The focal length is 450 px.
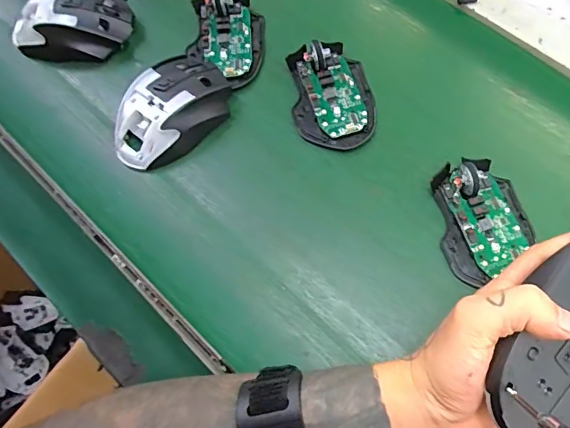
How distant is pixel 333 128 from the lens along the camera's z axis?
408 millimetres

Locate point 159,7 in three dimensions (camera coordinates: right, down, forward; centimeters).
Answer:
(-12.2, -21.2, 50.8)

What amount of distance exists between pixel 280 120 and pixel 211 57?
0.097 m

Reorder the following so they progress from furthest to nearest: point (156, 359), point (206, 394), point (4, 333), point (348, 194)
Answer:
point (4, 333) → point (348, 194) → point (156, 359) → point (206, 394)

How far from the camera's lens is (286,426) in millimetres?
242

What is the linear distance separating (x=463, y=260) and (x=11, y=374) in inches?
30.26

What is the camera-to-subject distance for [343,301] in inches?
13.71

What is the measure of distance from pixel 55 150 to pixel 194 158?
0.122 meters

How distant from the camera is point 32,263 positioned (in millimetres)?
399

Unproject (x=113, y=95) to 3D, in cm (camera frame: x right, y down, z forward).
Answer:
(-15.6, -11.2, 47.2)

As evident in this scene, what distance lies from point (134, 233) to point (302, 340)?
0.171 metres

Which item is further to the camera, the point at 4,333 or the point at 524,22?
the point at 4,333

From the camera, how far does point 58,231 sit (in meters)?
0.394

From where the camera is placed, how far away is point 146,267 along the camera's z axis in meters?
0.399

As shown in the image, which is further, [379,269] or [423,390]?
[379,269]

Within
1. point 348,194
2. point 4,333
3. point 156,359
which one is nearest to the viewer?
point 156,359

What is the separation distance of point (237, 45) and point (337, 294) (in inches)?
10.60

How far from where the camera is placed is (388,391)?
239 mm

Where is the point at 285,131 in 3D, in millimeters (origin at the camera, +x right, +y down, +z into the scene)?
(4, -74, 421)

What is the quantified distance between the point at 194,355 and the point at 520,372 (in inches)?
8.88

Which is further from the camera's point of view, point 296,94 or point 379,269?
point 296,94

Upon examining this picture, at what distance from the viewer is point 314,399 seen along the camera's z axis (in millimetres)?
248

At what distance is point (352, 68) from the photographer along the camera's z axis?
0.436m
